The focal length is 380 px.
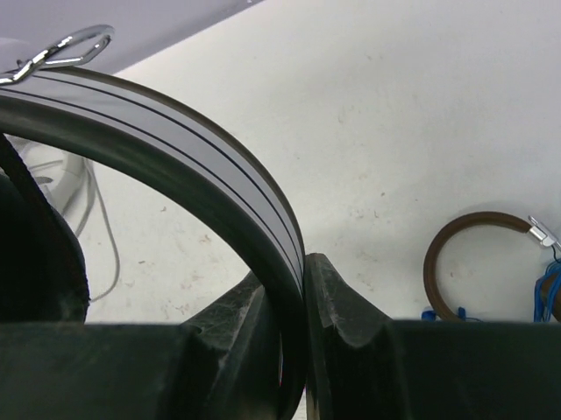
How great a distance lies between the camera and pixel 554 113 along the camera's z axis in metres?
0.432

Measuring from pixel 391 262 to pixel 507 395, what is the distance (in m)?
0.472

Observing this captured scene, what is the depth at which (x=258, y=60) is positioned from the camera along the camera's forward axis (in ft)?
1.969

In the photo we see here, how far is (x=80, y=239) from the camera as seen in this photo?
68.5 cm

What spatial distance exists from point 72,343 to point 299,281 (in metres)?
0.072

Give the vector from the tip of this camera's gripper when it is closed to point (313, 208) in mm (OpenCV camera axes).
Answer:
(42, -20, 382)

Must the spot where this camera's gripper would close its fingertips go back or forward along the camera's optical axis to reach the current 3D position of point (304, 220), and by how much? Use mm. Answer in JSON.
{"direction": "forward", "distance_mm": 384}

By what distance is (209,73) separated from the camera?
2.073ft

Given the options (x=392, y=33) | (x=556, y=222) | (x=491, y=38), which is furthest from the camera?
(x=392, y=33)

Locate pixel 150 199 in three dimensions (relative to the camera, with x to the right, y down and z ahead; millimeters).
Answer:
(-214, -18, 641)

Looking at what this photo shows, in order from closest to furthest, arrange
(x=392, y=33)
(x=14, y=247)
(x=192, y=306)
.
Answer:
1. (x=14, y=247)
2. (x=392, y=33)
3. (x=192, y=306)

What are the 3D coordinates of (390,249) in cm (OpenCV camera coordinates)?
(14.2, 5.1, 48.4)

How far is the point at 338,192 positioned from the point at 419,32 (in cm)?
24.6

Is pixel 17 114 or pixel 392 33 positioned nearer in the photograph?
pixel 17 114

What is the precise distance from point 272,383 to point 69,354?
0.076 metres

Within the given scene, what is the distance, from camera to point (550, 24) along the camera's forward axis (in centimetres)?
44.7

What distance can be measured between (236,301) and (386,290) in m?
0.422

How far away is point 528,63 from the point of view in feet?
1.479

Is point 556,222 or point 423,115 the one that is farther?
point 423,115

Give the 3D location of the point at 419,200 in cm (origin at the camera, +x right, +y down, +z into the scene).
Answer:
(17.8, -1.2, 47.9)

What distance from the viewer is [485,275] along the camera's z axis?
1.435ft

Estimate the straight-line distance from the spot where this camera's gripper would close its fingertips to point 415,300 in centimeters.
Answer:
36.6

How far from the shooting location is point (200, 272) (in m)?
0.585

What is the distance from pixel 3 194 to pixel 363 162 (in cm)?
43.6

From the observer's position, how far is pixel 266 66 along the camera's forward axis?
59.3 centimetres

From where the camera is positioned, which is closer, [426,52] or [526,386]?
[526,386]

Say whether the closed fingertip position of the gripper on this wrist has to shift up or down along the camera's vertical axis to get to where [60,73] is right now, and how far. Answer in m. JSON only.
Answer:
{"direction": "up", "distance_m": 0.049}
